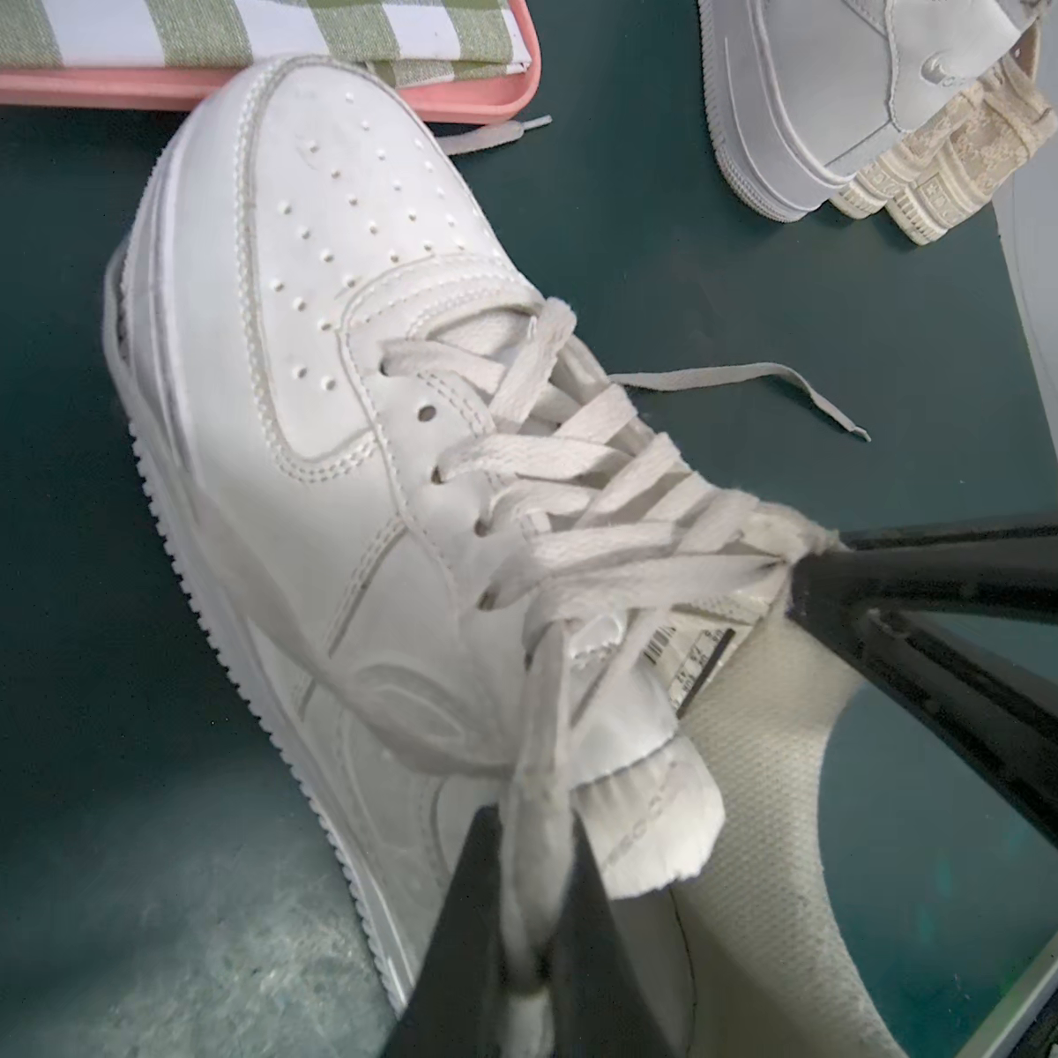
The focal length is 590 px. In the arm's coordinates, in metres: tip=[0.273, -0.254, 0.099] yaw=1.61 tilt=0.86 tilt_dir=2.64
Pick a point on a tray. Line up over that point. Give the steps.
Tray: pixel (143, 86)
Spot straight below the gripper: (368, 774)
Error right in the picture ≈ -0.076 m
Error up in the picture ≈ 0.168 m
Picture right, in the arm's axes = (cos(yaw), sin(yaw)) = (cos(1.61), sin(1.61)) = (-0.039, 0.999)
Picture up, in the arm's axes = (-sin(yaw), cos(yaw)) = (-0.999, -0.039)
Move = error right × picture right + error up × picture up = -0.076 × (-0.039, 0.999) + 0.168 × (-0.999, -0.039) = (-0.165, -0.082) m
Target = tip + move = (0.273, -0.254) + (-0.165, -0.082) = (0.108, -0.336) m
Length of the move = √((-0.165)² + (-0.082)²) = 0.184 m
Lined up before the move (within 0.02 m)? 0.184 ≥ 0.02, so no
